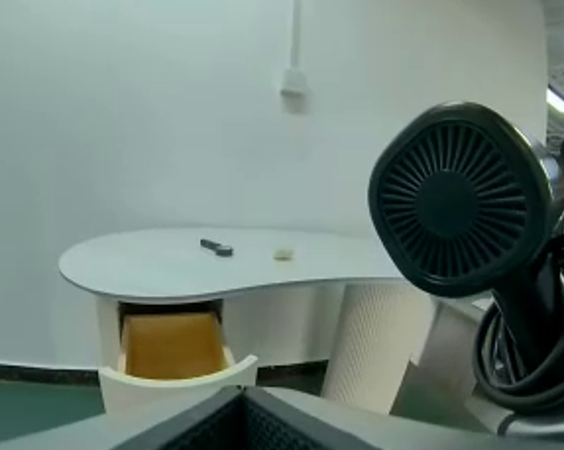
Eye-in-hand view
measured distance the point at (x=403, y=57) to the dryer located at (x=460, y=203) - 1447 mm
the dryer located at (x=460, y=203) distance from lens - 97 mm
depth to the drawer located at (x=175, y=348) - 697 mm
sensor-to-point at (x=146, y=244) distance - 794 mm
sensor-to-point at (x=313, y=333) distance - 1382 mm
